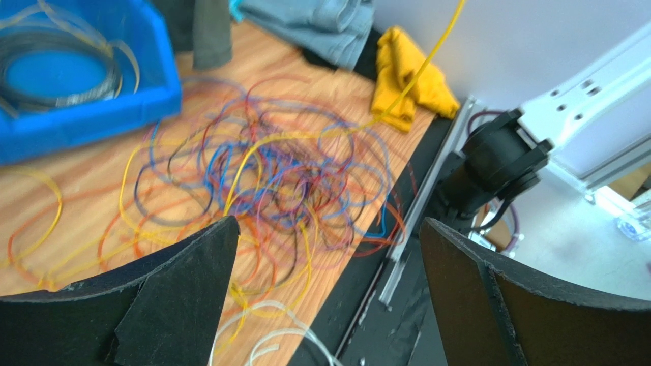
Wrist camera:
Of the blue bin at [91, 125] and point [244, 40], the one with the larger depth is point [244, 40].
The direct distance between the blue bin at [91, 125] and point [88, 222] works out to 8.8cm.
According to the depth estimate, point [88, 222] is 29.1cm from the camera.
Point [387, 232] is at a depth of 41.2cm.
